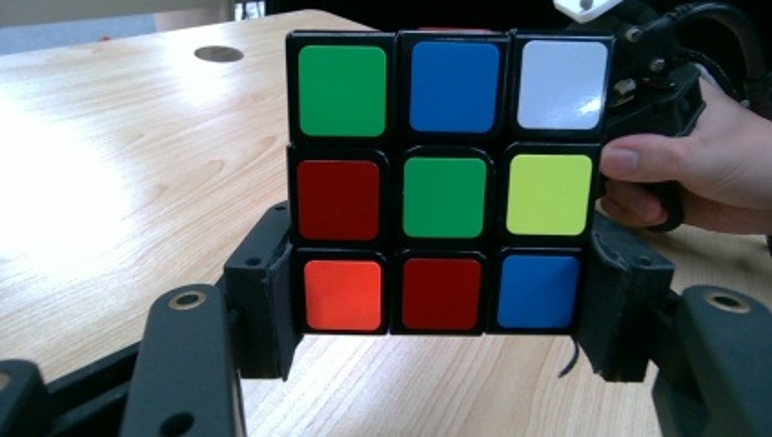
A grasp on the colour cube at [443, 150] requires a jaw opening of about 6.1 cm.
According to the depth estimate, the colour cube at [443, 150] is 7.6 cm from the camera.
